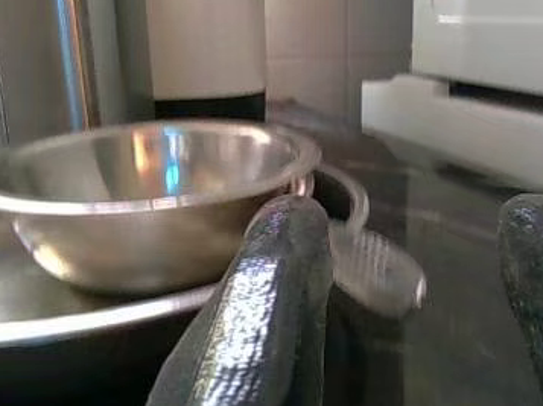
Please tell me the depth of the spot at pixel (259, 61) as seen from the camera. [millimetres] 530 millimetres
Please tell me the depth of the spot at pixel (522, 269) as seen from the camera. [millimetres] 85 millimetres
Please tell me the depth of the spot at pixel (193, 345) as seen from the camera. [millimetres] 67 millimetres
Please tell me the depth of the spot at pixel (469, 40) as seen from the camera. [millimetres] 454 millimetres
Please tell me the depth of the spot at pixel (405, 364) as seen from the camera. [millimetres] 181 millimetres
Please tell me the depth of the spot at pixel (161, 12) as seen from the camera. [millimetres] 461 millimetres
